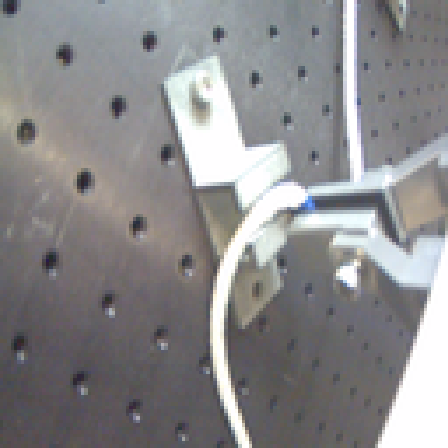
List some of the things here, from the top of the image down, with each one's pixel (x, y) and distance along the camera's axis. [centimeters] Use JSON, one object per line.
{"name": "silver bolt", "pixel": [201, 85], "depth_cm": 14.1}
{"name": "white cable", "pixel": [355, 148], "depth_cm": 20.5}
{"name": "silver metal bracket", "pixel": [229, 176], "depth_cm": 13.2}

